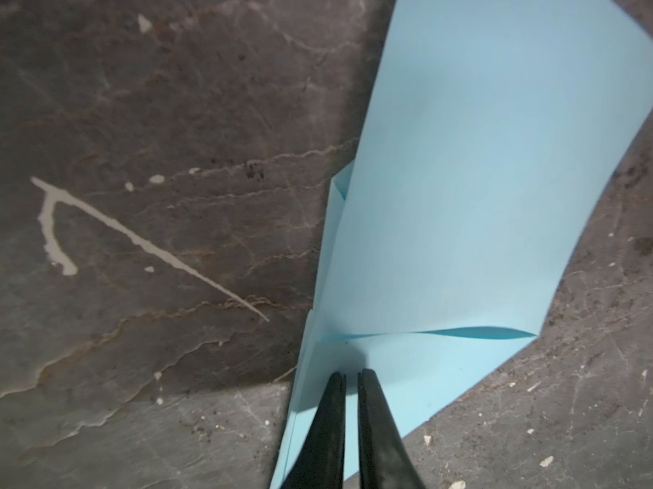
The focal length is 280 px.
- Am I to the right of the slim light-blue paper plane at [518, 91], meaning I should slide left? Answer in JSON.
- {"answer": false}
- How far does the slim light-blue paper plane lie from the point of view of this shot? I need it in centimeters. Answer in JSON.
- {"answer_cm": 8.5}
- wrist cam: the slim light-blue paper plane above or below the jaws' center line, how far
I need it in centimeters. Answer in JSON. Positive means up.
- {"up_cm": 8.6}
